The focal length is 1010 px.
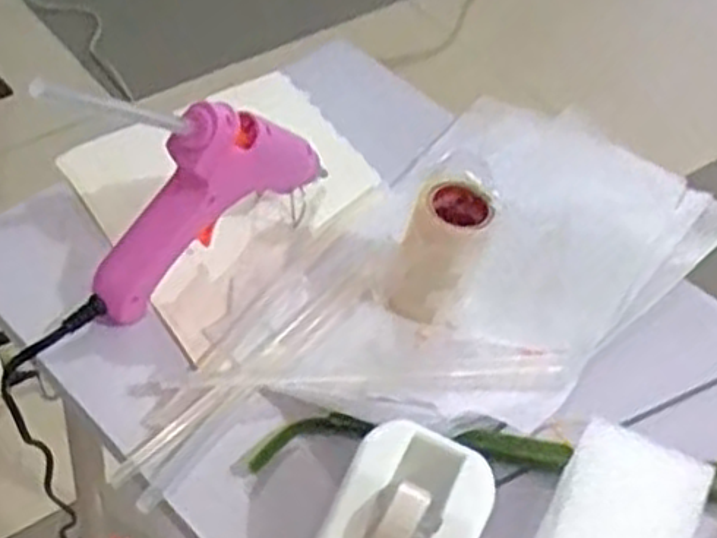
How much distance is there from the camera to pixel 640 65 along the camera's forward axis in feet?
6.547

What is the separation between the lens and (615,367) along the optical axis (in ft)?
1.587

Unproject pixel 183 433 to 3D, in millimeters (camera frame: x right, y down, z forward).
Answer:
(-75, 71, 424)

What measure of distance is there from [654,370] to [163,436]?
0.230m

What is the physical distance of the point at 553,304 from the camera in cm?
50.7

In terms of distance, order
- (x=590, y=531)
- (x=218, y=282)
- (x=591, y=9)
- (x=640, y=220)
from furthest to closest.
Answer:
(x=591, y=9) → (x=640, y=220) → (x=218, y=282) → (x=590, y=531)

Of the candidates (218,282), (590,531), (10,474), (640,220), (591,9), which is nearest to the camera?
(590,531)

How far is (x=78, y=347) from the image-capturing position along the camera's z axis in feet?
1.444

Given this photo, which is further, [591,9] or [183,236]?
[591,9]

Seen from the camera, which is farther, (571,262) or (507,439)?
(571,262)

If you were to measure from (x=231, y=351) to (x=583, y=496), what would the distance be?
16.4 cm

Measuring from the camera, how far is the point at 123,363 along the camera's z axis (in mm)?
444

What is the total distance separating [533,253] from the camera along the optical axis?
1.736 ft

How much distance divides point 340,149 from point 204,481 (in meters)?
0.220

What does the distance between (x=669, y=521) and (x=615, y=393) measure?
9.9 centimetres

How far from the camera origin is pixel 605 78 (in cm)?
197.4

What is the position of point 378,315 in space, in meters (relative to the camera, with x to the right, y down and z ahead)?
(0.009, 0.022, 0.477)

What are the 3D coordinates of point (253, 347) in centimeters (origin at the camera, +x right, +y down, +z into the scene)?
(-4.8, 3.6, 45.5)

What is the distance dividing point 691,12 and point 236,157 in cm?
176.4

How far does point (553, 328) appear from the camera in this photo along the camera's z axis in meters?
0.496

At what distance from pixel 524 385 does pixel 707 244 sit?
5.33 inches

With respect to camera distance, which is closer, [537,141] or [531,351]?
[531,351]

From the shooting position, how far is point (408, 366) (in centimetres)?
46.2
